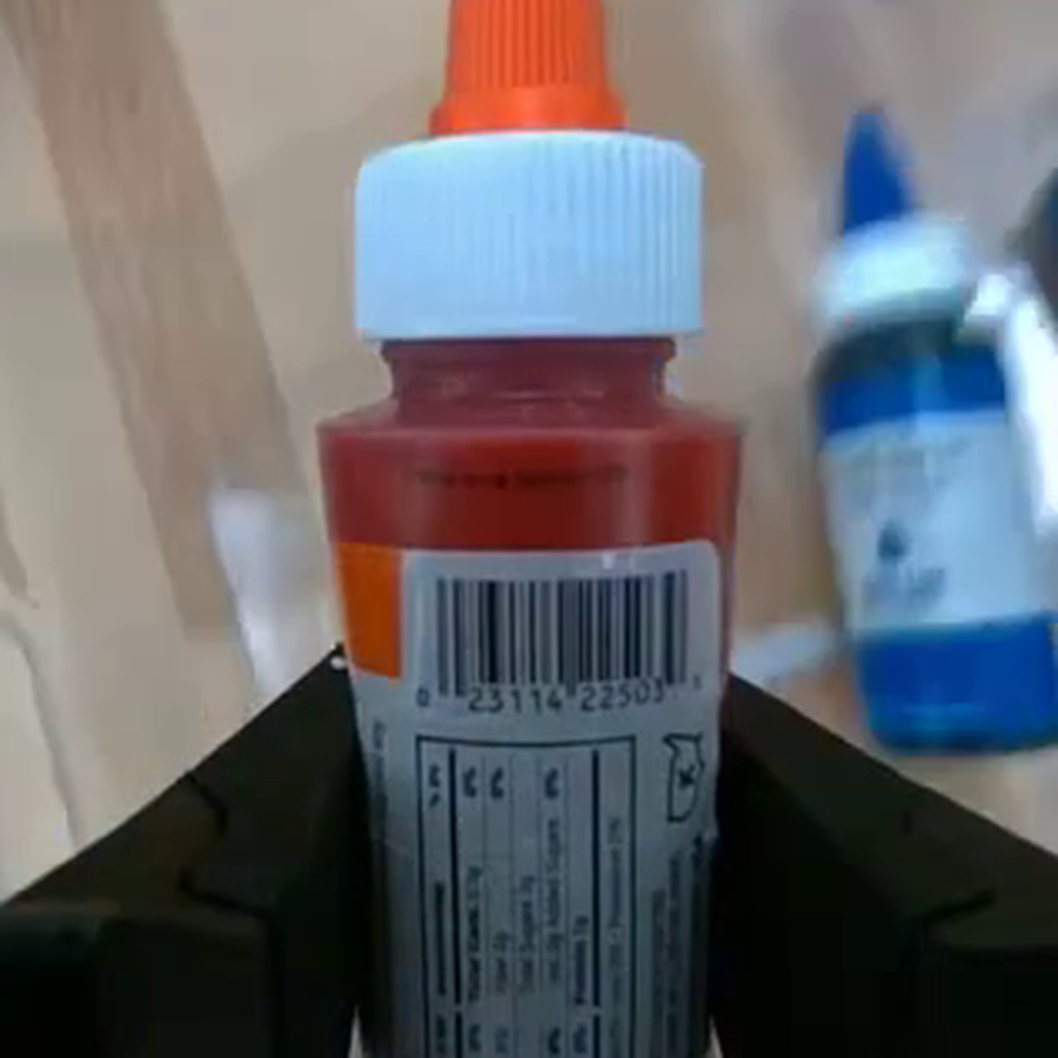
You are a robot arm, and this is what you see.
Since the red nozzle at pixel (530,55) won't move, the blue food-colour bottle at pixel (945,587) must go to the left in the image to meet it.
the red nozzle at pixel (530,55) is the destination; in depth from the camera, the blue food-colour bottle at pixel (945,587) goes closer
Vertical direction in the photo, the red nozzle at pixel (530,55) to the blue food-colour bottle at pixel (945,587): down.
